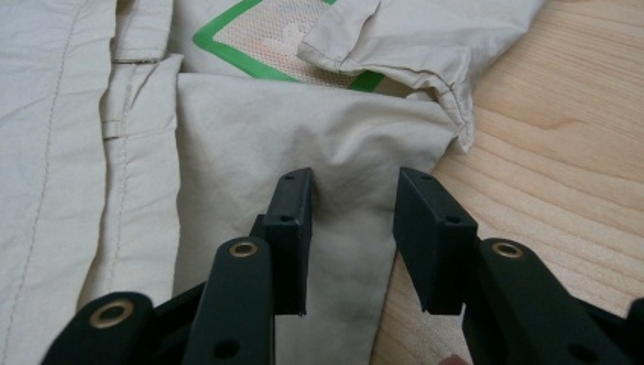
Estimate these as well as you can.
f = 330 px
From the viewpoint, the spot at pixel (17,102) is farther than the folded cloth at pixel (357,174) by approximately 3 centimetres.
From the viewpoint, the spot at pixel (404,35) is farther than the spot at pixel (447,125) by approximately 4 centimetres.
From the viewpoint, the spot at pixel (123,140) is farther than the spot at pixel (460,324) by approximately 2 centimetres.
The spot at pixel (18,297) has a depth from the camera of 9 centimetres.
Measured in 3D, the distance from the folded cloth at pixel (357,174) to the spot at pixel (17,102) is 14 centimetres.
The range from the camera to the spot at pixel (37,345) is 8 centimetres.
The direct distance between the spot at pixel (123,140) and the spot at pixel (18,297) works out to 5 centimetres.
